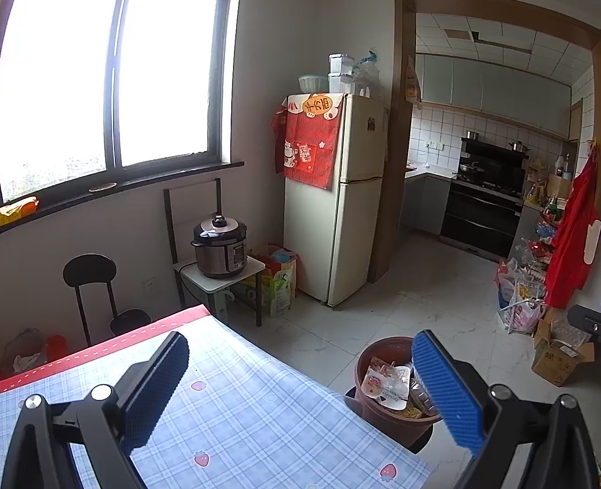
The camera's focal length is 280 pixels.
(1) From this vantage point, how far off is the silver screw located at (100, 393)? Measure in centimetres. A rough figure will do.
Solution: About 6 centimetres
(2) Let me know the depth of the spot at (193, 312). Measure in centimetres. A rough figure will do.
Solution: About 66 centimetres
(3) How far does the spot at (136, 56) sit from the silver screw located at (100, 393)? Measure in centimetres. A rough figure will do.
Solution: About 164 centimetres
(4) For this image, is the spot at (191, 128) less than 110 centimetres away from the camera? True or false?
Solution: False
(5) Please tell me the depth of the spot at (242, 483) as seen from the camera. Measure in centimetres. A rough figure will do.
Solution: About 30 centimetres
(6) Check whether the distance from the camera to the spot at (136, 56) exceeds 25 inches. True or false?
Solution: True
